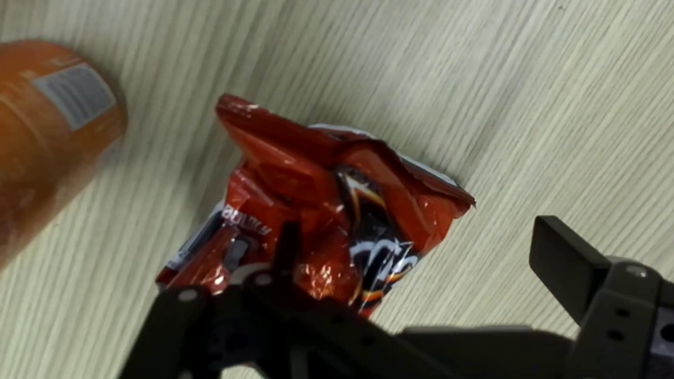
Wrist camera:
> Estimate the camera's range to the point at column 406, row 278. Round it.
It's 23 cm away.
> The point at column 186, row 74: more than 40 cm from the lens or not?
no
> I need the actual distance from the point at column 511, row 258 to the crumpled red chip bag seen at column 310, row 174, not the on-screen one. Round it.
14 cm
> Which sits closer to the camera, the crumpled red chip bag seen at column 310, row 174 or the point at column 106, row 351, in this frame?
The crumpled red chip bag seen at column 310, row 174 is the nearer one.
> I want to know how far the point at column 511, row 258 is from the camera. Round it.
Looks like 23 cm.
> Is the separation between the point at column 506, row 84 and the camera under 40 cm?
yes
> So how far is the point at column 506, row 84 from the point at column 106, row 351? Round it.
Roughly 24 cm.
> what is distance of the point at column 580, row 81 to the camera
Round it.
It's about 19 cm away.
